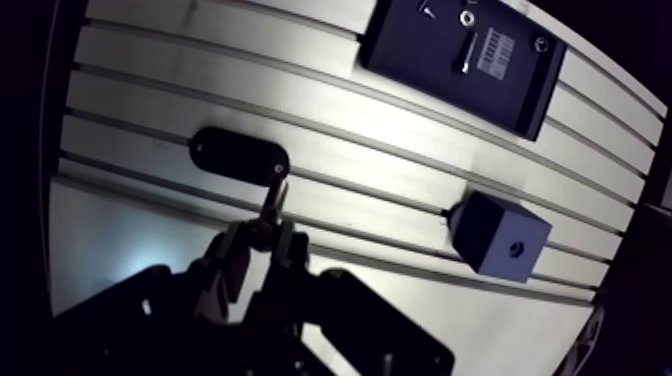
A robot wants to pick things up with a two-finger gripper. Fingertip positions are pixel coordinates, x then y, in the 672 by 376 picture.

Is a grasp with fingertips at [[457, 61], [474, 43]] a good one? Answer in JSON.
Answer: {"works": false, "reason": "too_narrow"}

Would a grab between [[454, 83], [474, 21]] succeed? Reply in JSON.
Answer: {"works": true}

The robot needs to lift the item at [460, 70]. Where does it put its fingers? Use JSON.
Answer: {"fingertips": [[454, 45], [476, 59]]}

